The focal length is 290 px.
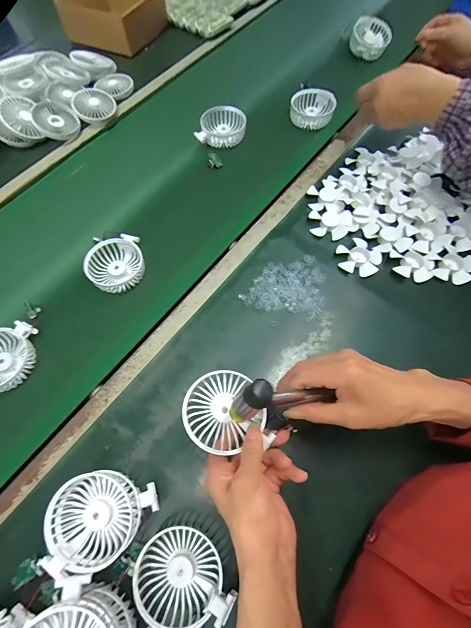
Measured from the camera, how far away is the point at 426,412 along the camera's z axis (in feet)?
0.85

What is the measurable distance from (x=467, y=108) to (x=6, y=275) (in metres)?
0.80

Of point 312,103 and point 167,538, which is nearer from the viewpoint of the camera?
point 167,538

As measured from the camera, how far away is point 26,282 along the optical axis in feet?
1.90

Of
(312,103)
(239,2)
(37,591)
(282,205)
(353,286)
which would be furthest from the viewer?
(239,2)

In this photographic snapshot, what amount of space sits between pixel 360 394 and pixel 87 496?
311 mm

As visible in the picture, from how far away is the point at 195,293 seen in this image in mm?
457

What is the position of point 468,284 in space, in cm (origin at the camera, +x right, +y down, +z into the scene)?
(36.2, -3.8, 47.2)

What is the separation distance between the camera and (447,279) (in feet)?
1.56

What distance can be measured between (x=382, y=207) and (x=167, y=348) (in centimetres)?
43.6

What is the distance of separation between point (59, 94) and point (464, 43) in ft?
2.81

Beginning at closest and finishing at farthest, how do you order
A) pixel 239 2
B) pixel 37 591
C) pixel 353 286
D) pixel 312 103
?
pixel 37 591, pixel 353 286, pixel 312 103, pixel 239 2

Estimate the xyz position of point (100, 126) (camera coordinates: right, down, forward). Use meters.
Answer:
(-0.280, -0.378, 0.639)

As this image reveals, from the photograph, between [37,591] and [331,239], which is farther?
[331,239]

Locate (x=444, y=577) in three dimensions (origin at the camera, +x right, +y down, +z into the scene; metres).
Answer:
(0.162, 0.207, 0.206)

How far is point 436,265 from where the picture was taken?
48.7cm

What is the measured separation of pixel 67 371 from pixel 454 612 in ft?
2.24

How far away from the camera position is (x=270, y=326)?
43.1cm

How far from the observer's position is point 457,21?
2.256 ft

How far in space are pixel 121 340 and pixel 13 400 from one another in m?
0.25

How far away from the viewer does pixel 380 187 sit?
0.55 meters

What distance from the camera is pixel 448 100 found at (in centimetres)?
47.0

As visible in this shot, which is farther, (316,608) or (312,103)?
(312,103)
